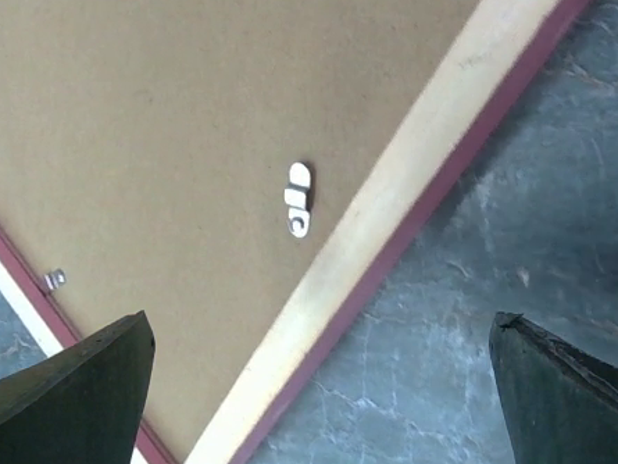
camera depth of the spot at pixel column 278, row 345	20 cm
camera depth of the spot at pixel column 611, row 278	15 cm
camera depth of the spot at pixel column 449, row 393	18 cm
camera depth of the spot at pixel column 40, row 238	30 cm
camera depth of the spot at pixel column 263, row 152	21 cm
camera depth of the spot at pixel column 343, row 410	20 cm
